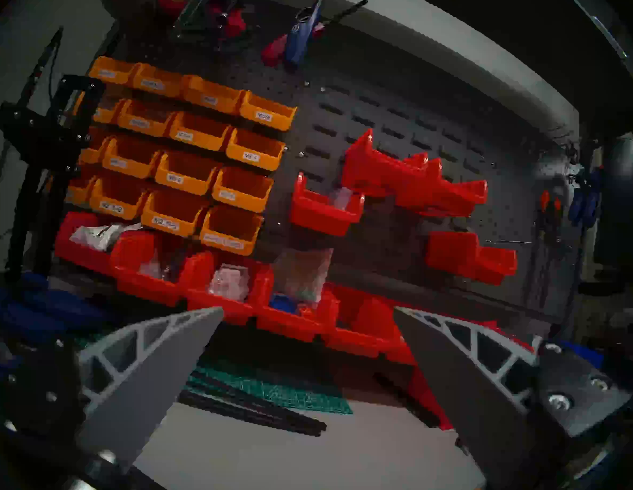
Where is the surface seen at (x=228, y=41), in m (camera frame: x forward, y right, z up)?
(0.361, -0.137, 0.322)

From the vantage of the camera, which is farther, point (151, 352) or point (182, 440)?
point (182, 440)

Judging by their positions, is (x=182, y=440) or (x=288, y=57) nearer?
(x=182, y=440)

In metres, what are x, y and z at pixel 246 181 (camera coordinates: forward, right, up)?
(0.476, -0.130, 0.119)

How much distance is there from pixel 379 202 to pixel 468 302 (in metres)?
0.335

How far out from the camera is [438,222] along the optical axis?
58.7 cm

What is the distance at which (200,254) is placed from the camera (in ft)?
1.257

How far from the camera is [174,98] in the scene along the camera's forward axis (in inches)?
15.99

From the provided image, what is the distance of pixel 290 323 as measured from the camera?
350 mm

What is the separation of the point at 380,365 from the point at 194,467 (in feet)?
1.564

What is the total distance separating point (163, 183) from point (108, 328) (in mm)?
240

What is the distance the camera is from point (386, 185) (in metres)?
0.423

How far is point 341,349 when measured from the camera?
0.380 m

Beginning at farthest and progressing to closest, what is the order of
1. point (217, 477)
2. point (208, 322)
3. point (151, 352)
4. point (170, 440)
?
point (170, 440) → point (217, 477) → point (208, 322) → point (151, 352)

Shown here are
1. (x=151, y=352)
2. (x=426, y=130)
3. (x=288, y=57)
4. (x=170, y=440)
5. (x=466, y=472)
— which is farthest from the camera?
(x=426, y=130)

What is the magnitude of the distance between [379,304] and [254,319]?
21.5cm

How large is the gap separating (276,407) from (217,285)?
19.8 cm

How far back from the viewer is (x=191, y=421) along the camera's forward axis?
0.248 meters

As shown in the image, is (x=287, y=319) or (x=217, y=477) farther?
(x=287, y=319)

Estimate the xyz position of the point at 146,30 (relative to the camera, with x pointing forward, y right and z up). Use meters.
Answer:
(0.421, -0.348, 0.444)

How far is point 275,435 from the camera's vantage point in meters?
0.275

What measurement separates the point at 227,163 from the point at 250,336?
34.8 centimetres

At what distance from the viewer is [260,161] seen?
433 mm
